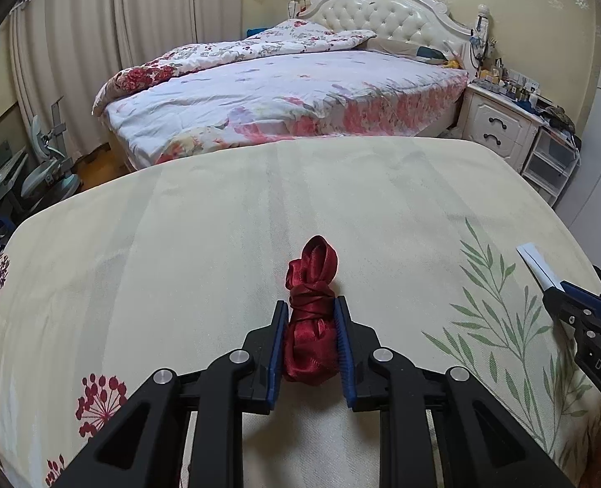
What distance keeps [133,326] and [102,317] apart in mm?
32

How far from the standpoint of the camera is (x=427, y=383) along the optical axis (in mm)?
64

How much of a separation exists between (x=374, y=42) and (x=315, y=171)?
1.799m

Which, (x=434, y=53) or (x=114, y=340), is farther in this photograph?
(x=434, y=53)

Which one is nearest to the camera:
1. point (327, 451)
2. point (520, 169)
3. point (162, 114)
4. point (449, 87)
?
point (327, 451)

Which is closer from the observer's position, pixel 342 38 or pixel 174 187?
pixel 174 187

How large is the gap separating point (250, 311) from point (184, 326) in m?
0.041

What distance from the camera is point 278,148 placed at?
0.251 metres

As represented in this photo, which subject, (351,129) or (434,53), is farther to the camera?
(434,53)

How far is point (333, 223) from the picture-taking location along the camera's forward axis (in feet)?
0.588

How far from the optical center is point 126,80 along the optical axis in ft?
2.155

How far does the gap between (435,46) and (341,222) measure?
200.0 cm

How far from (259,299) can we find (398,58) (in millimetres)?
1567

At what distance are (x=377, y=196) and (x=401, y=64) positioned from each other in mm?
1188

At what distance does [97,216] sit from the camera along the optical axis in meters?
0.200

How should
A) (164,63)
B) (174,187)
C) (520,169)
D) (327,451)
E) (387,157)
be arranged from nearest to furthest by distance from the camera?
(327,451) < (174,187) < (387,157) < (164,63) < (520,169)

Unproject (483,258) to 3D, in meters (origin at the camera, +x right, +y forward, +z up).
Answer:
(0.134, 0.152, -0.010)

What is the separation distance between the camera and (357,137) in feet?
0.876

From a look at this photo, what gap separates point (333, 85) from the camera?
0.511m

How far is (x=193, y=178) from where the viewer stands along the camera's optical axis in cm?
22.4

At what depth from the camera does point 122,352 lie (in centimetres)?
11.5

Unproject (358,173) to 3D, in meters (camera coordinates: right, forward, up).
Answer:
(0.052, 0.220, 0.064)

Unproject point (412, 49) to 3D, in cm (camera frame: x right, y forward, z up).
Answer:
(70.4, 116.0, 125.6)
